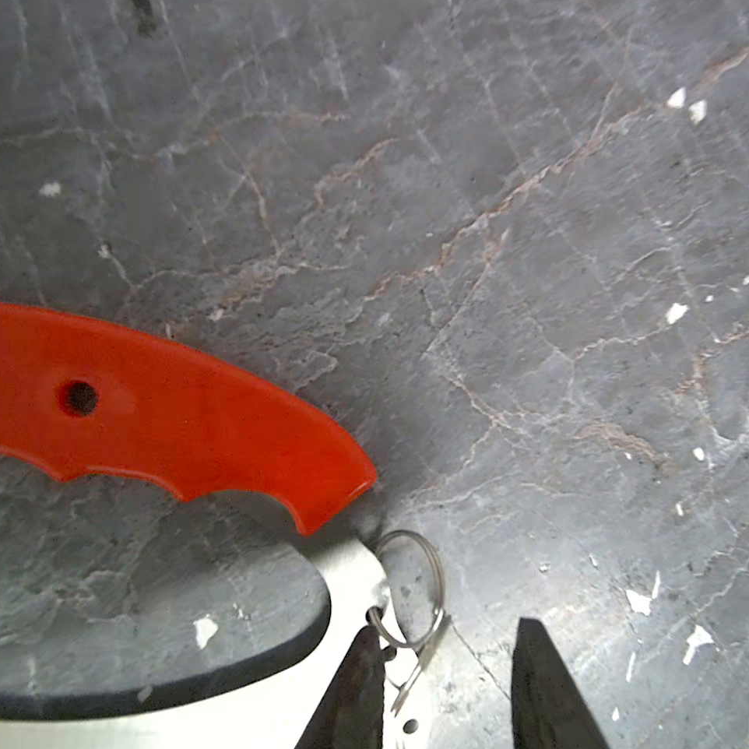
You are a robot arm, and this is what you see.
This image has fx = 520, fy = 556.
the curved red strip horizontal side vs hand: left
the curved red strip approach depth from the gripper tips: 2.5 cm
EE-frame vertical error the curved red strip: up: 3.9 cm
